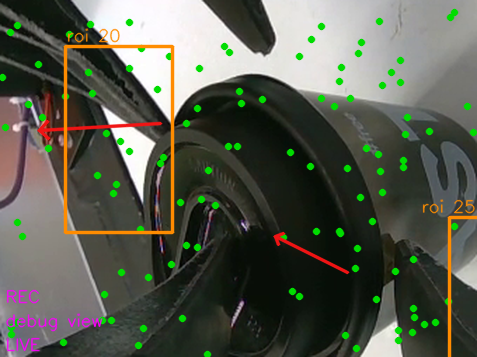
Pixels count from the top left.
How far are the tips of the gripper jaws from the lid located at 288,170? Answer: 31 millimeters.
